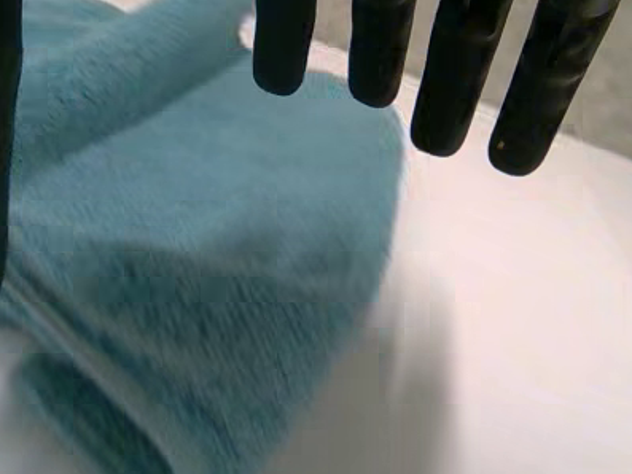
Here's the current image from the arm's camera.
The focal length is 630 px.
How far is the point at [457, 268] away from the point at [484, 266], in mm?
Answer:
20
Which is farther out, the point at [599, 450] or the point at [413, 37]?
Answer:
point at [413, 37]
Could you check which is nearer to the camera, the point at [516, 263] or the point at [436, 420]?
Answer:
point at [436, 420]
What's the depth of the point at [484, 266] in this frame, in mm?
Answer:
342
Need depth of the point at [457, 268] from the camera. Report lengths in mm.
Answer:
332
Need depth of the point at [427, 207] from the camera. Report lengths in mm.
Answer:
396
